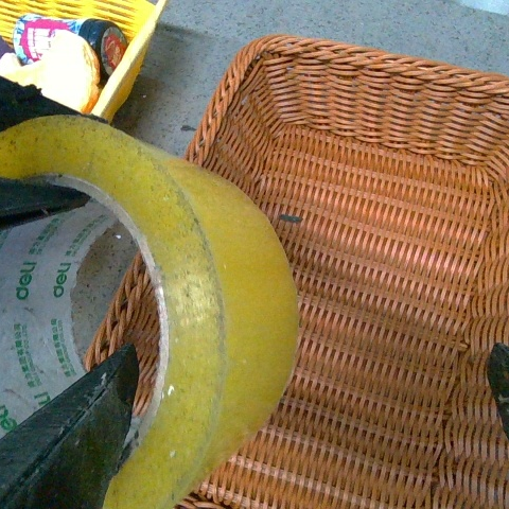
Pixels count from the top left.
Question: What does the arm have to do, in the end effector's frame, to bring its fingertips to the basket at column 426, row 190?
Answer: right by 4.1 inches, down by 1.6 inches and forward by 8.5 inches

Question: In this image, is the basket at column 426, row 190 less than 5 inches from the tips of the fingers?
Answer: no

